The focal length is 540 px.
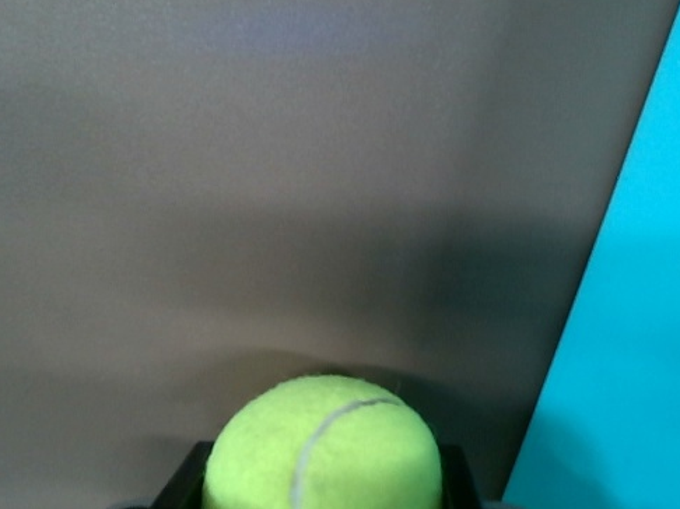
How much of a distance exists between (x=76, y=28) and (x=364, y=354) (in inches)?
4.49

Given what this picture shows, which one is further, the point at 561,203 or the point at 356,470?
the point at 561,203

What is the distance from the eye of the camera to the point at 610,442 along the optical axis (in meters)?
0.136

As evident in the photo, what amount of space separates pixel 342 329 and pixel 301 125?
6.0 cm

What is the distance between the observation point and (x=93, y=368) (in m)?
0.154

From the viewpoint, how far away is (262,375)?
0.531 ft

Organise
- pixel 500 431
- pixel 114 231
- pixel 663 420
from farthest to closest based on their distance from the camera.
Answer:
pixel 500 431
pixel 114 231
pixel 663 420

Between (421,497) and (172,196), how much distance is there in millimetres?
98

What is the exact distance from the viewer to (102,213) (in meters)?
0.144

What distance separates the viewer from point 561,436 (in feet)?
0.515

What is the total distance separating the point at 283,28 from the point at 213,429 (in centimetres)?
11.6

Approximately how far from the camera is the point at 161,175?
144mm

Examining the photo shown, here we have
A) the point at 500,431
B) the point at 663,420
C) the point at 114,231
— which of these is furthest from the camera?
the point at 500,431

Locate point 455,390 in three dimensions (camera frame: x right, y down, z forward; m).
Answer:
(0.038, 0.044, 0.173)

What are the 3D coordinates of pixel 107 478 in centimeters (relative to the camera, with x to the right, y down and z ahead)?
(-7.0, 6.8, 16.4)

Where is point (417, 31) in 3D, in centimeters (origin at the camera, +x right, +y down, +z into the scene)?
(2.0, -5.9, 14.3)

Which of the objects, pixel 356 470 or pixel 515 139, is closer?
pixel 356 470

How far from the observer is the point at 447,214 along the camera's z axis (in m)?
0.157

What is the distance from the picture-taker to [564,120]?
6.08 inches

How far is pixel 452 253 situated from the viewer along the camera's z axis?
0.526 ft

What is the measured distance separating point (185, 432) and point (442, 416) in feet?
0.266

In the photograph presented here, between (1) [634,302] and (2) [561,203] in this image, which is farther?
(2) [561,203]

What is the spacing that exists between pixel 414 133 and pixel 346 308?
54 mm
